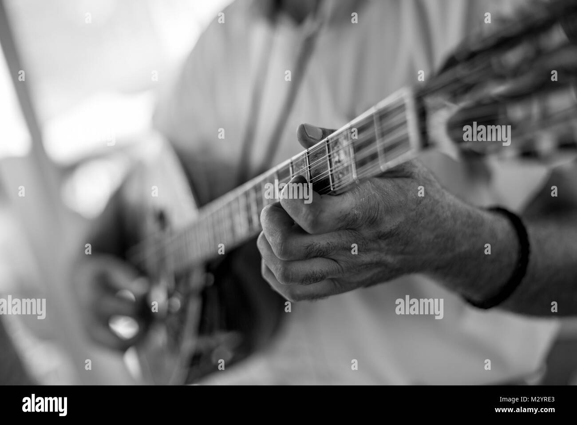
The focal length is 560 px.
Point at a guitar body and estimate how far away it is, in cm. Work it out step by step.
Location: (195, 294)
Edge pixels: (152, 147), (218, 367)
Size in the image = √((218 − 152)² + (367 − 147)²) = 230 px
True size ≈ 25.3 cm
Depth = focal length × true size / size in the image = 560 × 25.3 / 230 = 61.6 cm
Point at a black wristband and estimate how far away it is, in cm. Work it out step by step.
Location: (519, 264)
Edge pixels: (498, 305), (519, 218)
Size in the image = √((519 − 498)² + (305 − 218)²) = 89 px
True size ≈ 7.1 cm
Depth = focal length × true size / size in the image = 560 × 7.1 / 89 = 44.7 cm
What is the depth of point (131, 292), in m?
0.713
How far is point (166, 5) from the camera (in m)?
0.768
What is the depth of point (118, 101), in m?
0.831
